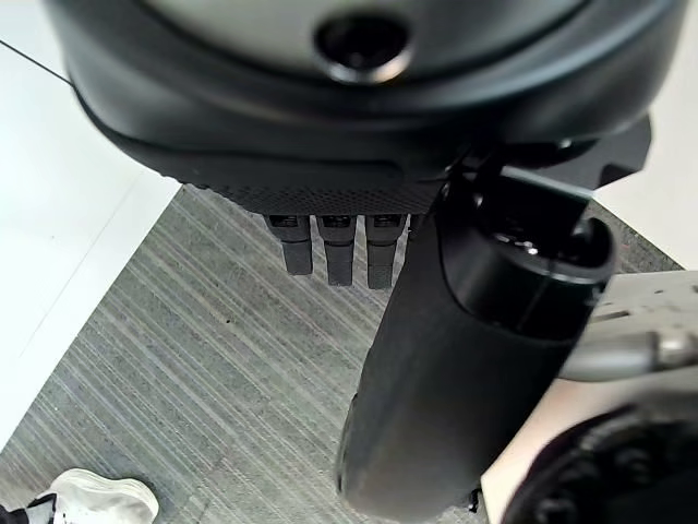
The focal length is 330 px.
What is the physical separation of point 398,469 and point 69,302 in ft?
2.577

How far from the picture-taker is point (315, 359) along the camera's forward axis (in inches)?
24.22

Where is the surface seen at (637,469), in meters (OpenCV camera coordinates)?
(0.061, 0.044, 0.074)

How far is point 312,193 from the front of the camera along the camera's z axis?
77 millimetres

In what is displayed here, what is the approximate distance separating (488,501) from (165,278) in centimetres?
70.9

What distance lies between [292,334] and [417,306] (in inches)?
22.98

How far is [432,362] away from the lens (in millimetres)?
66

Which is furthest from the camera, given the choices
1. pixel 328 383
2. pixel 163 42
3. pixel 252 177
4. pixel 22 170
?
pixel 328 383

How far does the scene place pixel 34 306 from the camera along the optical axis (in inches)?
22.50

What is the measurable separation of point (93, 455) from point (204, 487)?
0.259 meters

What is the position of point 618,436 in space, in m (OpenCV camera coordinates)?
(0.061, 0.039, 0.079)

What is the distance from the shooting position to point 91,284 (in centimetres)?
63.9

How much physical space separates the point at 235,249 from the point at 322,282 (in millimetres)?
183

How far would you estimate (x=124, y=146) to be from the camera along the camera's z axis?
62 mm

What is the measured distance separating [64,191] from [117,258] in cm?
19.5

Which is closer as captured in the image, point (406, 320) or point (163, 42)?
point (163, 42)

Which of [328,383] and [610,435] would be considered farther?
[328,383]

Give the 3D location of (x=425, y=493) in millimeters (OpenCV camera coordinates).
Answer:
(17, 60, 91)

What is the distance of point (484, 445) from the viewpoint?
0.074m

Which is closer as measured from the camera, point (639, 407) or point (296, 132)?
point (296, 132)

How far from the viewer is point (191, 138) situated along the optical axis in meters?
0.056

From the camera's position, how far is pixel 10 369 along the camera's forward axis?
0.620 m

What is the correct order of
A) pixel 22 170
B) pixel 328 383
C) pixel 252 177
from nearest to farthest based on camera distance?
pixel 252 177 < pixel 22 170 < pixel 328 383
